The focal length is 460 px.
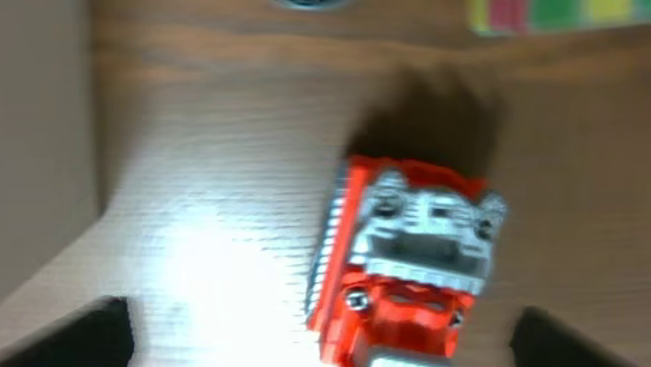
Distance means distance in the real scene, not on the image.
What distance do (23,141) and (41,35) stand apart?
0.042 metres

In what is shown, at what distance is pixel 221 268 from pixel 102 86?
0.109 m

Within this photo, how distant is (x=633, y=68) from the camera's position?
0.708ft

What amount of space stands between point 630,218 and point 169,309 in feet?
0.820

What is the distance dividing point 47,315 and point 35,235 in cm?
10.1

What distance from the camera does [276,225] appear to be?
0.237m

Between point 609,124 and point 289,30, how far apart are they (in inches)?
6.38

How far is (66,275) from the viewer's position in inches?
9.59

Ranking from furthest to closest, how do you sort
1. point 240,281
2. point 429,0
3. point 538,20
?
point 240,281 > point 429,0 > point 538,20

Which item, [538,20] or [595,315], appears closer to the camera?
[538,20]

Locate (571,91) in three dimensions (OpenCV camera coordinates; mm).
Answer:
(118, -44, 219)

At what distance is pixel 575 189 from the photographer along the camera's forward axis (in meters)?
0.234

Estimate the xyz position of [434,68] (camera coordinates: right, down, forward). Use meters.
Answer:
(0.051, -0.054, 0.214)

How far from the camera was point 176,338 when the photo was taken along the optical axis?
0.842 ft

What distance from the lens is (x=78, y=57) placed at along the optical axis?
7.94 inches

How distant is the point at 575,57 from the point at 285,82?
137 mm

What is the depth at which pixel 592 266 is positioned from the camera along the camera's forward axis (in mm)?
247

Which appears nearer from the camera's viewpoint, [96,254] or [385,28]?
[385,28]

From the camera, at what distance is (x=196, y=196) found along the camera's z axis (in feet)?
0.760

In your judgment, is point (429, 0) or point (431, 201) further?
point (429, 0)

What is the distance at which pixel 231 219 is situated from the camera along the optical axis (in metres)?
0.236

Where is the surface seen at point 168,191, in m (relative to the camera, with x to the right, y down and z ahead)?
(-0.079, 0.004, 0.230)

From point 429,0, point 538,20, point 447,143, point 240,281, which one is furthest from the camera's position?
point 240,281
